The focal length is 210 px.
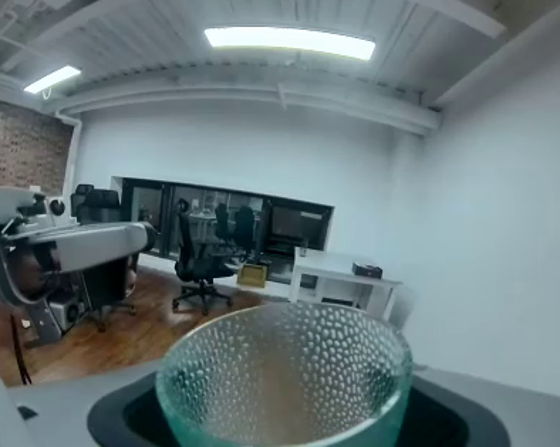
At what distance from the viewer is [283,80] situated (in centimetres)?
178.9

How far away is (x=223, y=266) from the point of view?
6.736ft

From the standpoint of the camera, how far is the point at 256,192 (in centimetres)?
265.7

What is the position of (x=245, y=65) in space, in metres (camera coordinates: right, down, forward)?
(-0.406, -1.854, 2.287)

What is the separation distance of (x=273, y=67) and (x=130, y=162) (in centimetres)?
239.3

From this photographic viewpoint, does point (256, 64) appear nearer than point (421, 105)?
No

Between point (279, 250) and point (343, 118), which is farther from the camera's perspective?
point (279, 250)

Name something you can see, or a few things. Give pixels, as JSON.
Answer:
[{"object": "cup", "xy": [284, 415]}]

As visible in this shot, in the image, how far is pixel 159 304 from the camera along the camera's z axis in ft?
6.460

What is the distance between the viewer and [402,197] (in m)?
2.124

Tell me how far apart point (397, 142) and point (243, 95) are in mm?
1706

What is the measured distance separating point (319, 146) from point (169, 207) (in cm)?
225.2

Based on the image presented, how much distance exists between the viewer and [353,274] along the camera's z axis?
162.2cm

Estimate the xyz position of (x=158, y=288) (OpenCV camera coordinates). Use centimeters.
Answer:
(-146.2, 74.9, 232.2)

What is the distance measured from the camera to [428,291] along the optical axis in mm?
1498

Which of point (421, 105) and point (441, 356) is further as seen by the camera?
point (421, 105)

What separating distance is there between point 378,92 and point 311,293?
256.7cm

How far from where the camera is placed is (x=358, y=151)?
2421 mm
